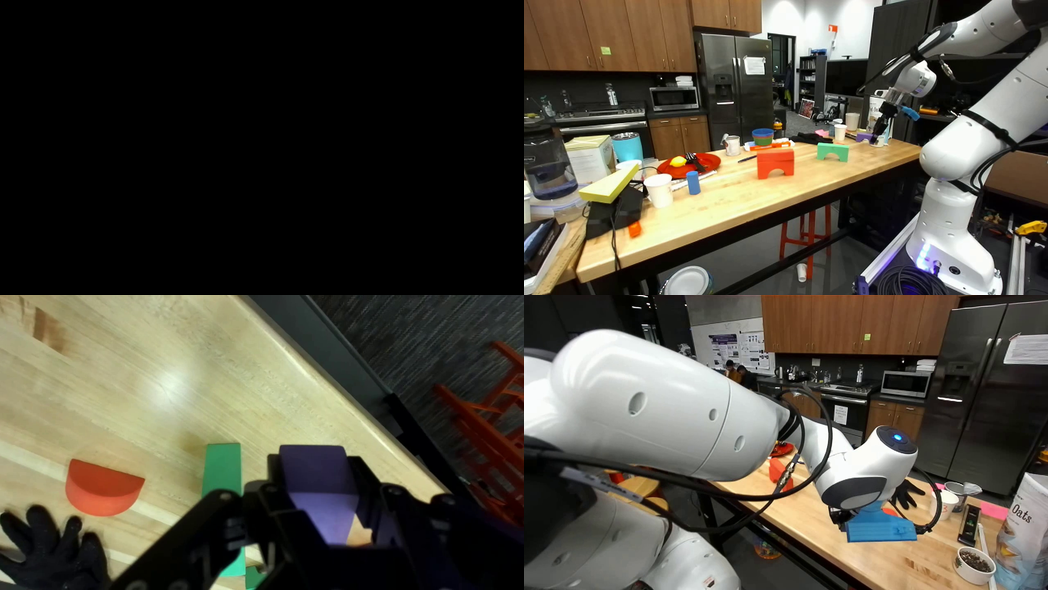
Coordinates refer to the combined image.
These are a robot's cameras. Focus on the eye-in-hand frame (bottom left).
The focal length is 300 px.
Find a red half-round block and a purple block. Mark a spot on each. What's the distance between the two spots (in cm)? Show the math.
Red half-round block: pixel (104, 492), depth ≈ 32.0 cm
Purple block: pixel (323, 512), depth ≈ 15.1 cm
Offset across the image ≈ 20.0 cm
Depth offset = 32.0 - 15.1 = 16.9 cm
Total distance = sqrt(offset across the image^2 + depth offset^2) = sqrt(20.0^2 + 16.9^2) = 26.2 cm
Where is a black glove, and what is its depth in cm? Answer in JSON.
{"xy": [53, 548], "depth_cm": 40.7}
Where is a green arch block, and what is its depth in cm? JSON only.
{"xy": [223, 469], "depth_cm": 29.8}
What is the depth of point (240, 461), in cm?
30.6
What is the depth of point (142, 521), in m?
0.41
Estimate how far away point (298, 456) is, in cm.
16.6
